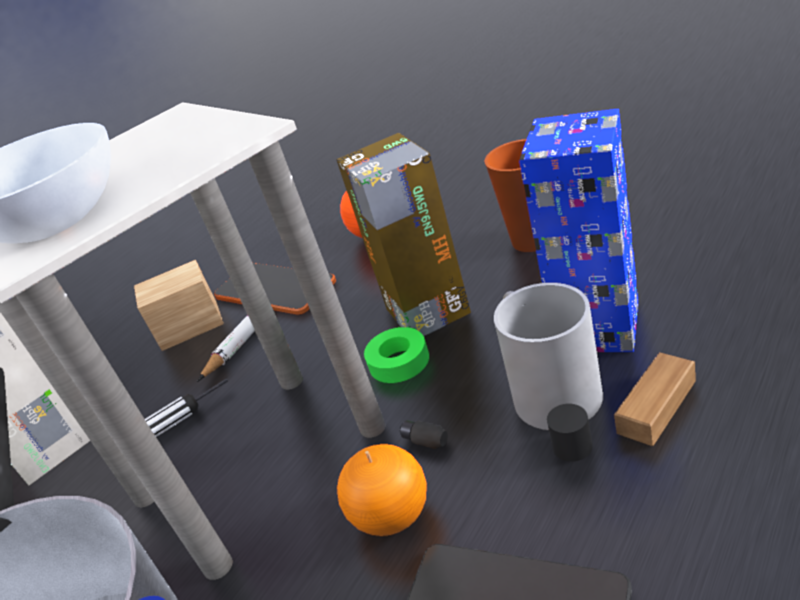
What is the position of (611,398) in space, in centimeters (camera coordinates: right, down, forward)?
(17.8, 8.3, 63.0)

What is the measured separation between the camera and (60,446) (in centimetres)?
74.9

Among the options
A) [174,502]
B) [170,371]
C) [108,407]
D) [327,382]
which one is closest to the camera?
[108,407]

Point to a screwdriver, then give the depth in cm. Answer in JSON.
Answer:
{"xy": [176, 411], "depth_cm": 74.7}

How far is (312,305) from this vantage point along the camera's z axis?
1.927 ft

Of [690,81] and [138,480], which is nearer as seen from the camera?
[138,480]

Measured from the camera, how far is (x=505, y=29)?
1.521 meters

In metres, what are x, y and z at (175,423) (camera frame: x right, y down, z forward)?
(-0.225, 0.124, 0.751)

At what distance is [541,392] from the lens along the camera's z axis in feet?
1.955

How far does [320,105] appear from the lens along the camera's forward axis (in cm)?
143.8

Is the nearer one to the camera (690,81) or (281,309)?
(281,309)

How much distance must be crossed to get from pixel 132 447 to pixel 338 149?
2.670 ft

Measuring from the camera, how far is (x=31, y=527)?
547mm

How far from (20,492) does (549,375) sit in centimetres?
52.6

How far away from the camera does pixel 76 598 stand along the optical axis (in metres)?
0.590

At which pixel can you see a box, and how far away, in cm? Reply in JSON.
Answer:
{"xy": [584, 217], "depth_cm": 59.9}

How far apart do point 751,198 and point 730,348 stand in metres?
0.250

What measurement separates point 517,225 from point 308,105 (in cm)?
76.5

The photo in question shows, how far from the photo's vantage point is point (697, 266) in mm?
743
